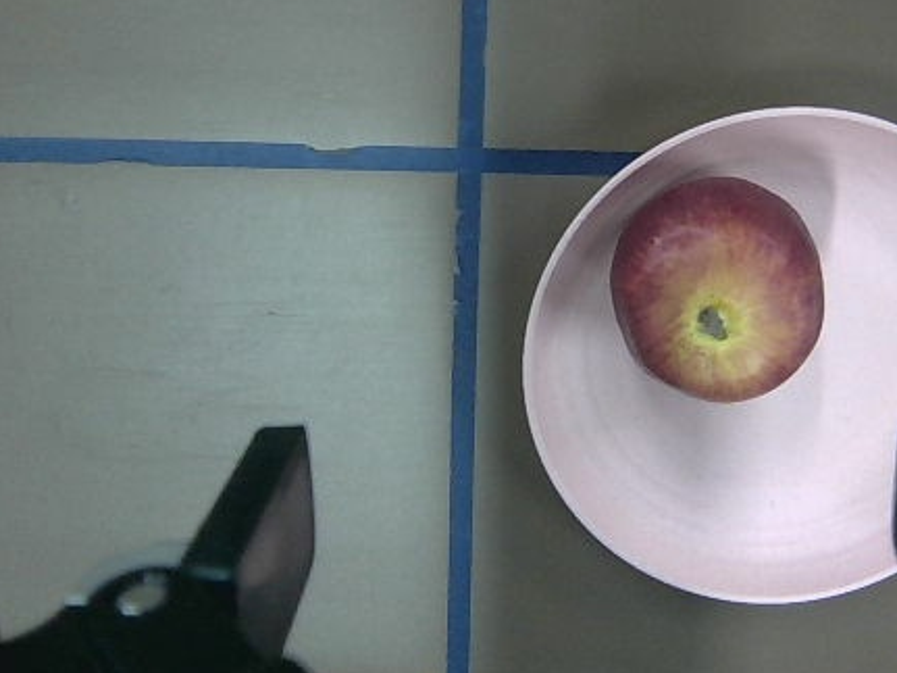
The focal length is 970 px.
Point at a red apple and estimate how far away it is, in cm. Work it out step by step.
Position in the image: (719, 292)
Edge pixels: (682, 183), (753, 397)
Apparent span = √((753 - 682)² + (397 - 183)²) = 225 px
True span ≈ 7.6 cm
Depth = focal length × true span / apparent span = 970 × 7.6 / 225 = 32.8 cm
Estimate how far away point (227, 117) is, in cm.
37.7
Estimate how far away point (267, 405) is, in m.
0.40
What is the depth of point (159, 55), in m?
0.37
